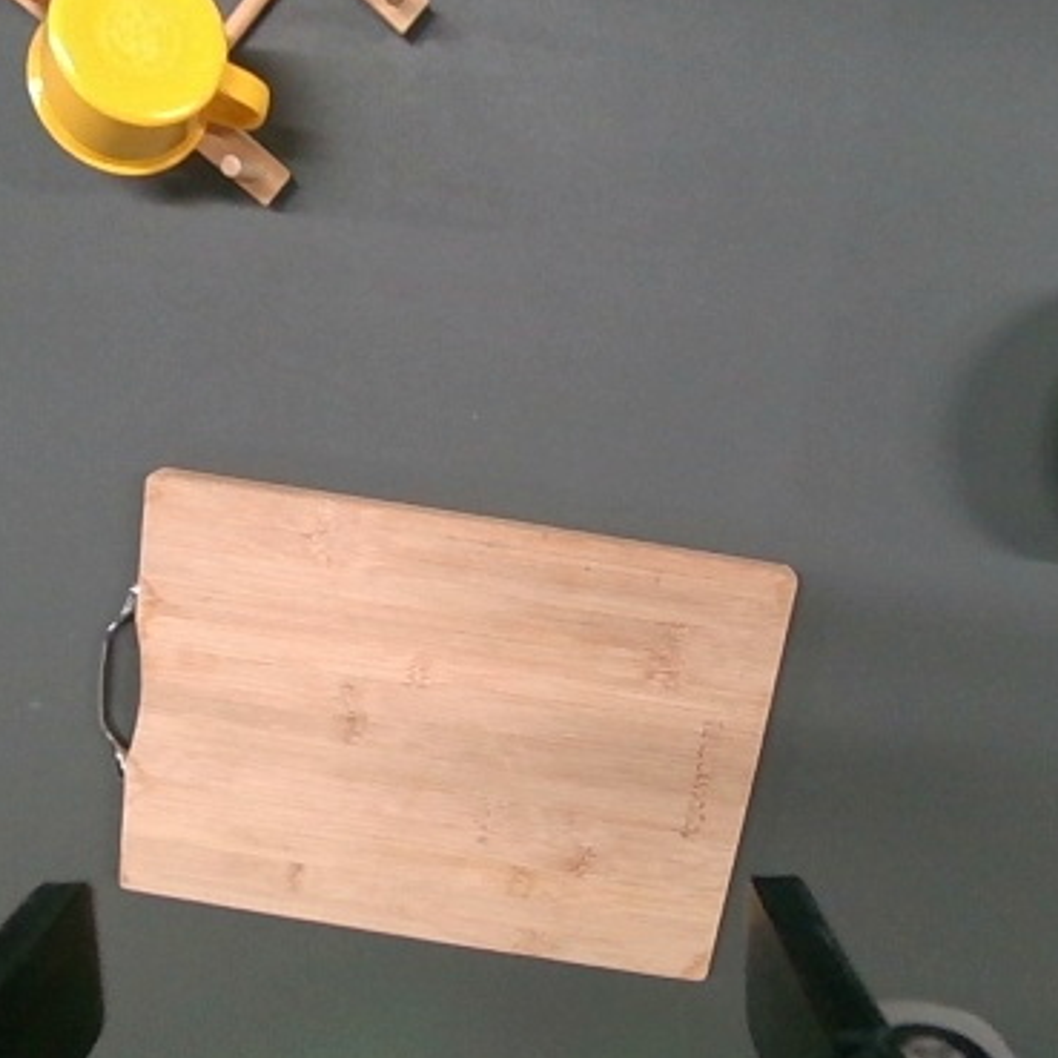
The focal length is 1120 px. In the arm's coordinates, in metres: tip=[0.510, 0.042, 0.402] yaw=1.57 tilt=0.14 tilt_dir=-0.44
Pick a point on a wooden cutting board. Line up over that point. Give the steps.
Wooden cutting board: pixel (425, 721)
Spot straight below the gripper: (522, 484)
Gap right in the image ≈ -0.052 m
Gap up in the image ≈ -0.123 m
Image right, in the arm's axes = (cos(yaw), sin(yaw)) = (cos(1.57), sin(1.57)) = (0.001, 1.000)
Image up, in the arm's axes = (-sin(yaw), cos(yaw)) = (-1.000, 0.001)
Move = gap right × image right + gap up × image up = -0.052 × (0.001, 1.000) + (-0.123) × (-1.000, 0.001) = (0.123, -0.052) m
Goal = tip + move = (0.510, 0.042) + (0.123, -0.052) = (0.633, -0.010) m
Length of the move = √(0.123² + (-0.052)²) = 0.134 m
Lined up before the move (within 0.02 m)? 0.134 ≥ 0.02, so no
